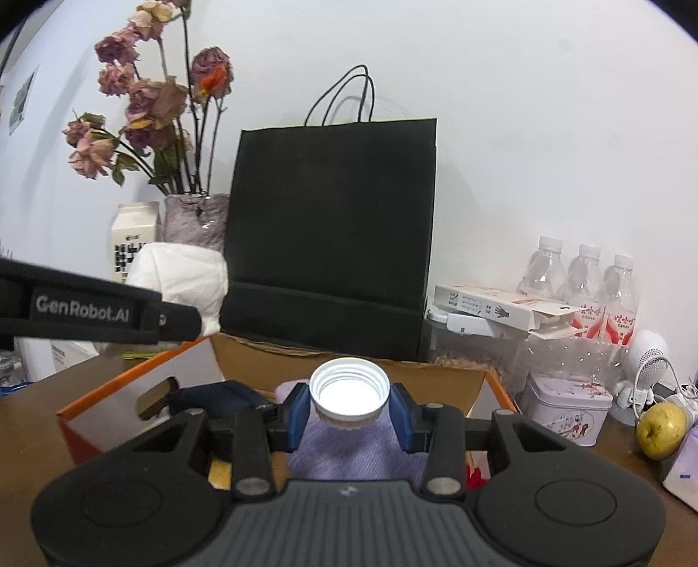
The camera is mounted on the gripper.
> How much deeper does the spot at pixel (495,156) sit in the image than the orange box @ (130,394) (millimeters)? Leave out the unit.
140
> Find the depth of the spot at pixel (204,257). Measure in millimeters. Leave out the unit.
177
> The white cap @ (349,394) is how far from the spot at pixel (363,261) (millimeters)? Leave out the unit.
213
